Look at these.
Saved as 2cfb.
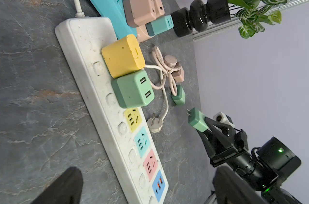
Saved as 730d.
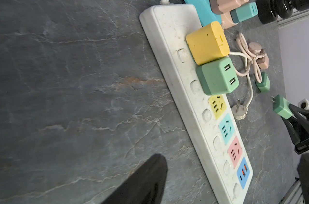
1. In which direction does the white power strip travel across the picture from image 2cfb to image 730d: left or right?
Right.
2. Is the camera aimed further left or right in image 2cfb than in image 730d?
Right.
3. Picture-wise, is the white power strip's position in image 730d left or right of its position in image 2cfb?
Right.
